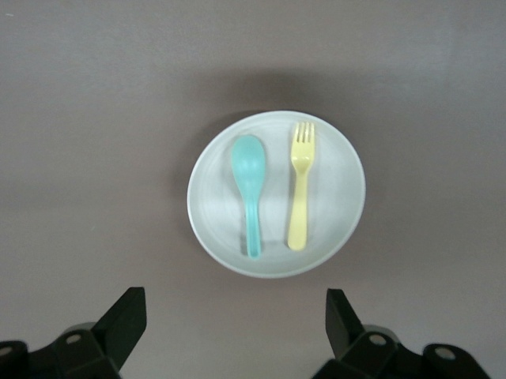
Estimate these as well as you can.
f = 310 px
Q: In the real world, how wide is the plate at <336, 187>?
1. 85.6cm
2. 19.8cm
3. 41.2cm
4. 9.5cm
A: 2
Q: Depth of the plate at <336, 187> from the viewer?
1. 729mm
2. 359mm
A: 2
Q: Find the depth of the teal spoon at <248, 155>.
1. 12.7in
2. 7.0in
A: 1
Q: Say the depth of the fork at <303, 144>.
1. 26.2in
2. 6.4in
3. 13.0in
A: 3
